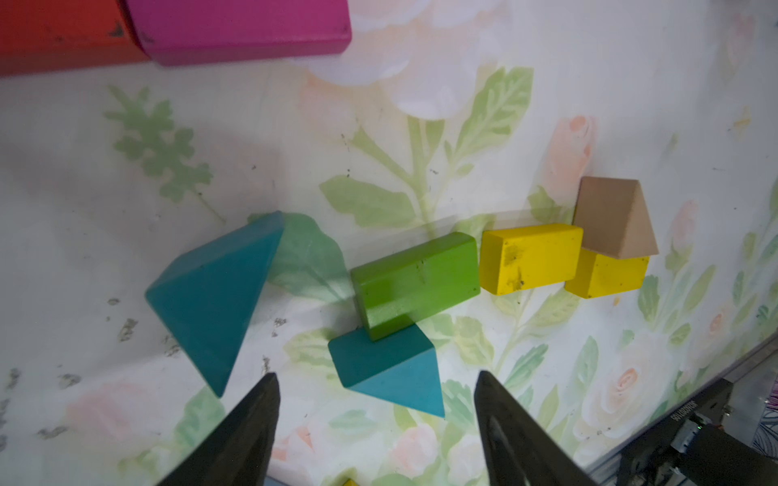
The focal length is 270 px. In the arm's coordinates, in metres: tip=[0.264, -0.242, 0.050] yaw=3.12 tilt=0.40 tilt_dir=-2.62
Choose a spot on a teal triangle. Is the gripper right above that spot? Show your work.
Teal triangle: pixel (387, 375)
Spot straight below the gripper: (358, 338)
Error right in the picture ≈ 0.008 m
Error up in the picture ≈ -0.007 m
Picture right, in the arm's axes = (cos(yaw), sin(yaw)) = (cos(3.12), sin(3.12)) = (-1.000, 0.022)
Picture up, in the arm's axes = (-sin(yaw), cos(yaw)) = (-0.022, -1.000)
Move = error right × picture right + error up × picture up = 0.008 × (-1.000, 0.022) + (-0.007) × (-0.022, -1.000) = (-0.008, 0.007) m
Goal = tip + move = (0.264, -0.242) + (-0.008, 0.007) = (0.256, -0.235) m
Distance to move = √((-0.008)² + 0.007²) = 0.011 m
Lined up (within 0.02 m)? 0.011 < 0.02, so yes
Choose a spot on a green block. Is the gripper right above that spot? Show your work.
Green block: pixel (416, 282)
Spot straight below the gripper: (358, 338)
Error right in the picture ≈ 0.028 m
Error up in the picture ≈ 0.023 m
Picture right, in the arm's axes = (cos(yaw), sin(yaw)) = (cos(3.12), sin(3.12)) = (-1.000, 0.022)
Picture up, in the arm's axes = (-sin(yaw), cos(yaw)) = (-0.022, -1.000)
Move = error right × picture right + error up × picture up = 0.028 × (-1.000, 0.022) + 0.023 × (-0.022, -1.000) = (-0.029, -0.022) m
Goal = tip + move = (0.264, -0.242) + (-0.029, -0.022) = (0.235, -0.264) m
Distance to move = √((-0.029)² + (-0.022)²) = 0.036 m
Lined up (within 0.02 m)? 0.036 ≥ 0.02, so no
